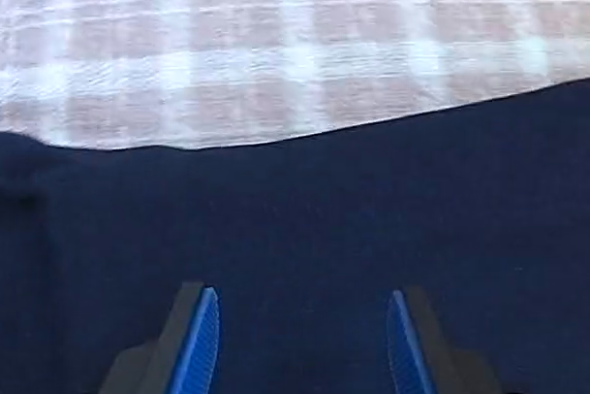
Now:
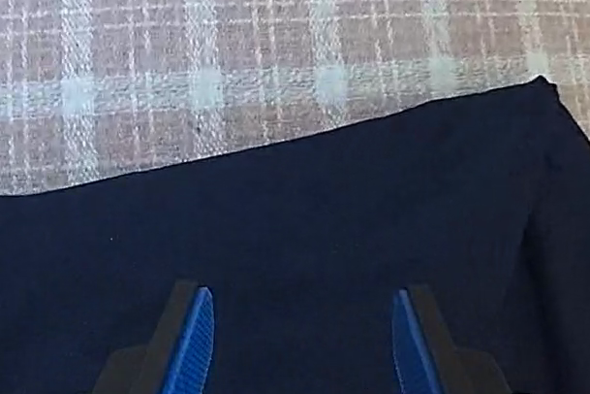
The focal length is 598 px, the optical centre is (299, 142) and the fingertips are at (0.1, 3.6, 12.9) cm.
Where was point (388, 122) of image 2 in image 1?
[589, 83]
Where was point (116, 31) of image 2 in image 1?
[334, 7]
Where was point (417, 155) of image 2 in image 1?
out of view
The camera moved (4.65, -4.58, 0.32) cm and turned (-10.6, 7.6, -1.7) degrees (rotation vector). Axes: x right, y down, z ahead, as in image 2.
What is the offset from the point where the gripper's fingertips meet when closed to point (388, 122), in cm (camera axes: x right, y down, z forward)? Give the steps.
Same point in image 1: (589, 83)
Lens distortion: significant, but it mostly cancels in the depth
Corrected for the turn = (589, 83) rotated by (10.6, -7.6, 1.7) degrees = (507, -18)
Shift in y = -18 - 122 = -140 px
Pixels from centre = -18 - 142 = -160 px
Depth = (focal length * move down - pixels from centre * move ahead) / shift = (598 * (-4.58) - (-160) * 0.32) / (-140) = (-2738.84 - (-51.2)) / (-140) = -2687.64 / (-140) = 19.2 cm
Right of the camera = (x - centre x) * depth / focal length = (388 - 299) * 19.2 / 598 = 2.9 cm
Down from the camera = (y - centre y) * depth / focal length = (122 - 142) * 19.2 / 598 = -0.6 cm
Offset = (right, down, depth) - fingertips = (2.9, -0.6, 19.2) - (0.1, 3.6, 12.9) = (2.8, -4.2, 6.3) cm
If I closed now, would that point be between the fingertips? no
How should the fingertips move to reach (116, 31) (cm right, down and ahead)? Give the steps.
Same point in image 1: (334, 7)
Lens distortion: small
Corrected for the turn = (334, 7) rotated by (10.6, -7.6, 1.7) degrees = (260, -116)
Shift in y = -116 - 31 = -147 px
Pixels from centre = -116 - 142 = -258 px
Depth = (focal length * move down - pixels from centre * move ahead) / shift = (598 * (-4.58) - (-258) * 0.32) / (-147) = (-2738.84 - (-82.56)) / (-147) = -2656.28 / (-147) = 18.1 cm
Right of the camera ~ -5.8 cm
Down from the camera ~ -3.5 cm
Offset = (right, down, depth) - fingertips = (-5.8, -3.5, 18.1) - (0.1, 3.6, 12.9) = (-5.9, -7.1, 5.2) cm
If I closed now, would that point be between the fingertips? no
